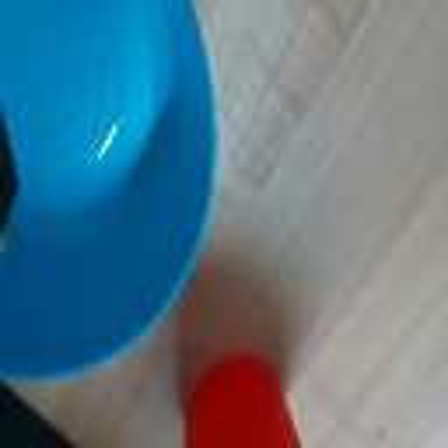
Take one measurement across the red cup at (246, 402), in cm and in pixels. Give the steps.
Physical size ≈ 4.4 cm
Edges: (190, 402), (285, 402)
Apparent size = 285 − 190 = 95 px
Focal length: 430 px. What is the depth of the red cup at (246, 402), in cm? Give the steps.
Distance = focal length × physical size ÷ apparent size = 430 × 4.4 ÷ 95 = 19.9 cm
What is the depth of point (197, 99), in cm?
14.3
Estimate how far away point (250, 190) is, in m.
0.189
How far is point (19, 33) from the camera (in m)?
0.158
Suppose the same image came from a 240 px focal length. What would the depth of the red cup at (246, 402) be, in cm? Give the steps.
Distance = focal length × physical size ÷ apparent size = 240 × 4.4 ÷ 95 = 11.1 cm
